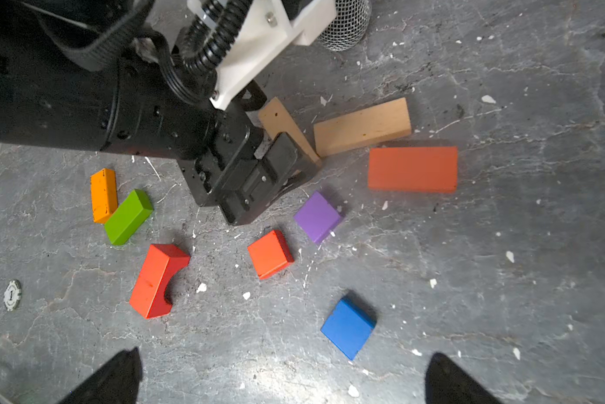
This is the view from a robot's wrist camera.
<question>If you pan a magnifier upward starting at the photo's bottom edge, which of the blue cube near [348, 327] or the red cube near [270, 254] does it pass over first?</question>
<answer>The blue cube.</answer>
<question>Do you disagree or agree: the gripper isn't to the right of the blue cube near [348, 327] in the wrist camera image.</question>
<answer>Agree.</answer>
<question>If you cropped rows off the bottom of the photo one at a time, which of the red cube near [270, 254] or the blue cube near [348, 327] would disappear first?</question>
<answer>The blue cube.</answer>
